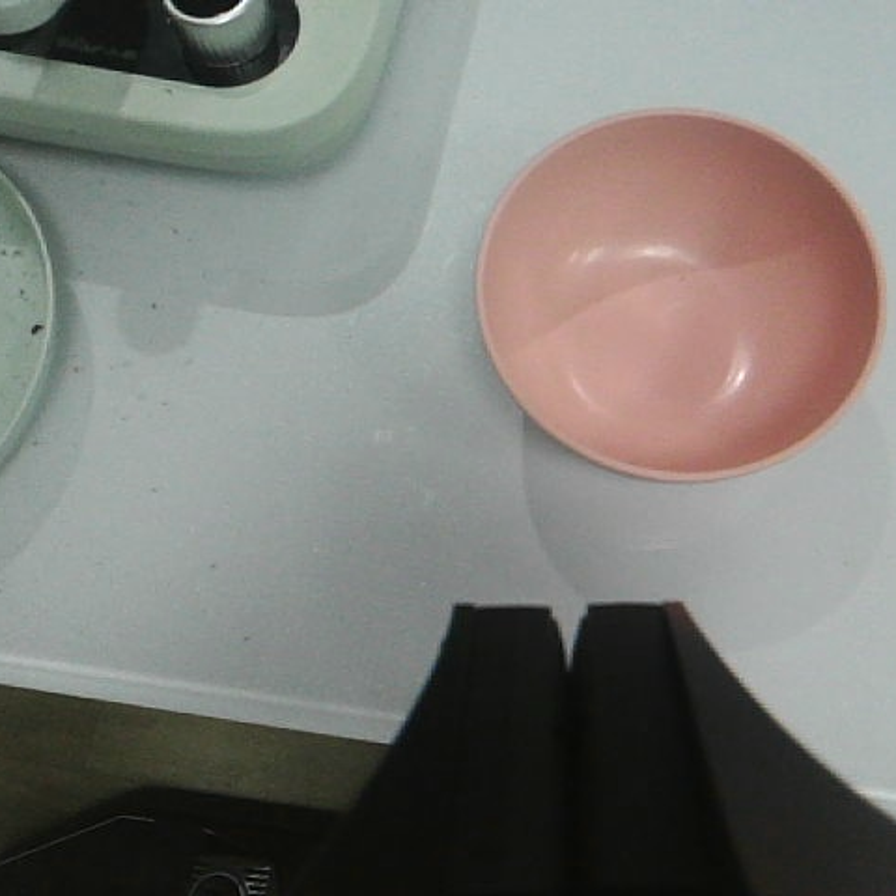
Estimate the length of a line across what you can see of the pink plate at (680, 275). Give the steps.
True span ~ 13.7 cm
Edges: (478, 294), (882, 294)
Apparent span = 882 - 478 = 404 px
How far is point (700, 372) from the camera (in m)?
0.341
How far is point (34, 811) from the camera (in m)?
1.015
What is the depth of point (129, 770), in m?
1.028
